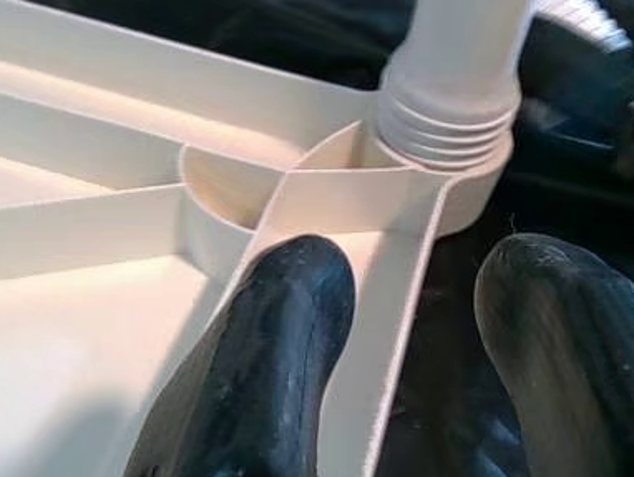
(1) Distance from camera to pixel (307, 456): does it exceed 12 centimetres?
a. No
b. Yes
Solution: a.
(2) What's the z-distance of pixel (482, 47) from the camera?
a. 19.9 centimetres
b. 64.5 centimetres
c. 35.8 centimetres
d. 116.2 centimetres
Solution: a.
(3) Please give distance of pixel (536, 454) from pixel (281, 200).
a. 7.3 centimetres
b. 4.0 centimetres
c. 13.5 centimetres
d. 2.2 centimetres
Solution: c.
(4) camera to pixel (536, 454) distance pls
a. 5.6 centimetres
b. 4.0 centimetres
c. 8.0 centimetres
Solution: c.
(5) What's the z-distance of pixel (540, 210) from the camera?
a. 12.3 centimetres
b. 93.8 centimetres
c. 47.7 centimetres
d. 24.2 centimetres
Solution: d.
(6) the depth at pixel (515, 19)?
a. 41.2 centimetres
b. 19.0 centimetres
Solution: b.
